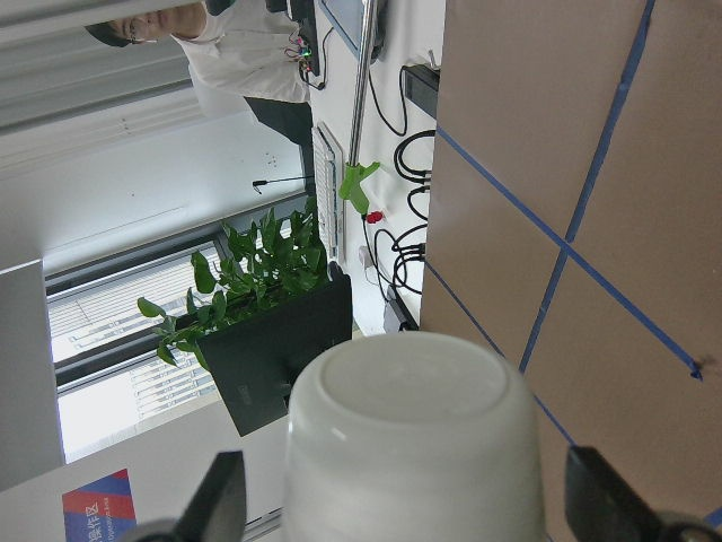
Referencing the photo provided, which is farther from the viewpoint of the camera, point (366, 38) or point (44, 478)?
point (44, 478)

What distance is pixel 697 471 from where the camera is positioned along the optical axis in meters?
0.453

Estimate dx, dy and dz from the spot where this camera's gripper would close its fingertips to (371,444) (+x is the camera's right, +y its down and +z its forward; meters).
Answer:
(-0.010, -0.012, -0.022)

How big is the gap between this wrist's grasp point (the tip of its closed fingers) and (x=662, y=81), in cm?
33.0

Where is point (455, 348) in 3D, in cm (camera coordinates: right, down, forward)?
(2.9, 2.5, 16.7)

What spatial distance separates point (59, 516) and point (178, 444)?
579 mm

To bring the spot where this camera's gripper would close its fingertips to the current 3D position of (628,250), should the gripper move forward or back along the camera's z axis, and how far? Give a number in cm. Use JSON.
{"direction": "forward", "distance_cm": 27.4}

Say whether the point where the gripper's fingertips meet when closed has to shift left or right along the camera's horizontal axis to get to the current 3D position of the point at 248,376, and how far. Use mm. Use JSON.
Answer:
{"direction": "left", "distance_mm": 251}

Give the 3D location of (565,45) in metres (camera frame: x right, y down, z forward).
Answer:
(0.162, -0.181, 0.420)

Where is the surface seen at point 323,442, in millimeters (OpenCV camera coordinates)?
(-11, 47, 143)

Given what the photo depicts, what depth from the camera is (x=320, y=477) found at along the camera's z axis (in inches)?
5.61

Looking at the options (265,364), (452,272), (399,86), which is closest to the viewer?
(452,272)

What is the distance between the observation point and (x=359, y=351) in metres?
0.166

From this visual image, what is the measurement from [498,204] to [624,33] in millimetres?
241

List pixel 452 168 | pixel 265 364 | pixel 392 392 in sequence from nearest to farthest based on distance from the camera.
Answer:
pixel 392 392
pixel 452 168
pixel 265 364

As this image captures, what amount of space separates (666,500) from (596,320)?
0.618 ft

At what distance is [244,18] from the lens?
1.391 metres

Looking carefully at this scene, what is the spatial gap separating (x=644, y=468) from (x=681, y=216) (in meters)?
0.277

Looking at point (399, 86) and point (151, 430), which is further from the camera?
point (151, 430)

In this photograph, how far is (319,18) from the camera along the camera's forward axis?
3.488 ft

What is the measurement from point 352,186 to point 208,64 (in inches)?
29.49

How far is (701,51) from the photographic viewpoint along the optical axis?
0.323 metres

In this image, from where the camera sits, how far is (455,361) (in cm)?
16.2

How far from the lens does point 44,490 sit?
2.438 metres

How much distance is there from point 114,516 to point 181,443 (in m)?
0.410

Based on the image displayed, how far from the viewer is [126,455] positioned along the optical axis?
2544mm

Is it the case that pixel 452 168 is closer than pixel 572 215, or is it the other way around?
pixel 572 215
